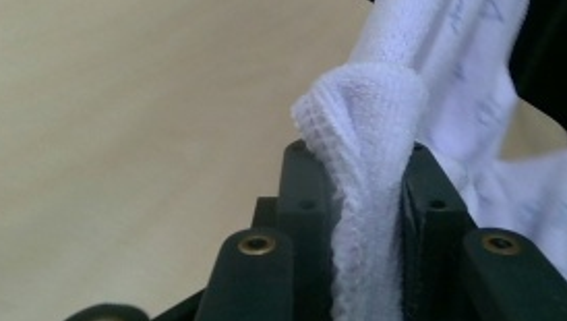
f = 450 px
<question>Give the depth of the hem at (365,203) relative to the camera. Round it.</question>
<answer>Roughly 9 cm.</answer>
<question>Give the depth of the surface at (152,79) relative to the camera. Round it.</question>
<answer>Roughly 27 cm.</answer>
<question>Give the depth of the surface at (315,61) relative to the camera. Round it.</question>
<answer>Roughly 35 cm.</answer>
